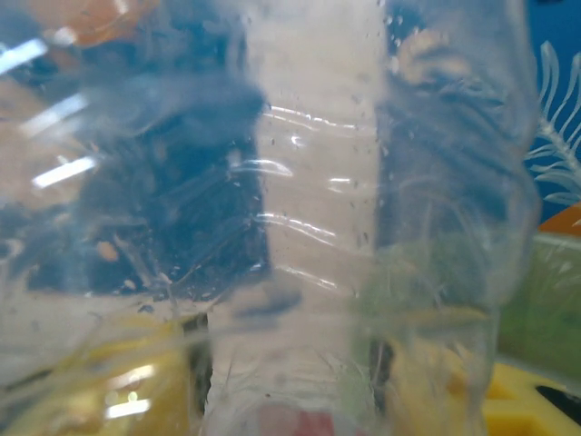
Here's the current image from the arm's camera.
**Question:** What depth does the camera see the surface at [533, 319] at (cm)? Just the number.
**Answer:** 35.1

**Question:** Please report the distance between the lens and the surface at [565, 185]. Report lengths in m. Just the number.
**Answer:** 0.326

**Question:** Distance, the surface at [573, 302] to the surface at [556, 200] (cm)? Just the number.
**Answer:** 9.5

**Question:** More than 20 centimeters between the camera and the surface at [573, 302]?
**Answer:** Yes.

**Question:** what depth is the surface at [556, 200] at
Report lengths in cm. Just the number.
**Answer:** 33.4

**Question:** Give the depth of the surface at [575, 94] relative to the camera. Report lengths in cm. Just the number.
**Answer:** 28.9

